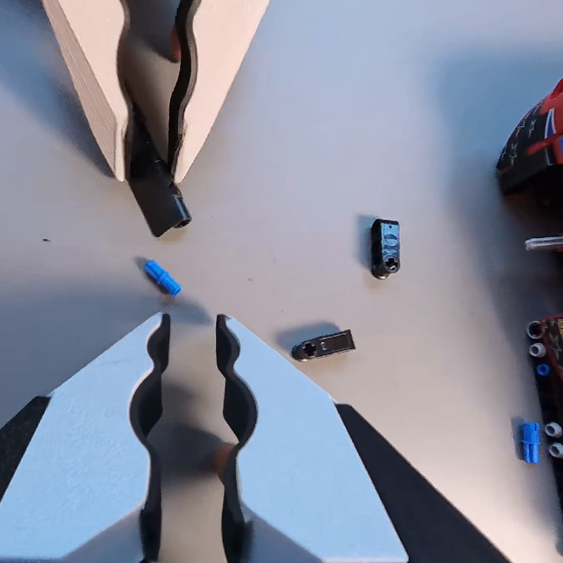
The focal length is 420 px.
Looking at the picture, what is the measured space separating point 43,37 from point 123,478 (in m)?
0.178

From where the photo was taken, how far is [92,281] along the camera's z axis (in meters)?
0.147

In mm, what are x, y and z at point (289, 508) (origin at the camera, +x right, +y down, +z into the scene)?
(1, 38, 67)

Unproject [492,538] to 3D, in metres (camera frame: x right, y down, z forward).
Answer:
(0.080, 0.101, 0.167)

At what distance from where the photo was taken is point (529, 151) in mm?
202

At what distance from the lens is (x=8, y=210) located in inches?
5.69

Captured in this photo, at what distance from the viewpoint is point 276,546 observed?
6.3cm

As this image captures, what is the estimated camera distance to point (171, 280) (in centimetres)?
15.1

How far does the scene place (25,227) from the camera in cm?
14.5

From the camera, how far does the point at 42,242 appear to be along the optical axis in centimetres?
14.5

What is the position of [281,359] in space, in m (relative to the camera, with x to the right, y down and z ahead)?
(-0.001, 0.021, 0.109)

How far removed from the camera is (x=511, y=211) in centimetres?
21.4

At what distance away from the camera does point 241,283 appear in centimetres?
16.5
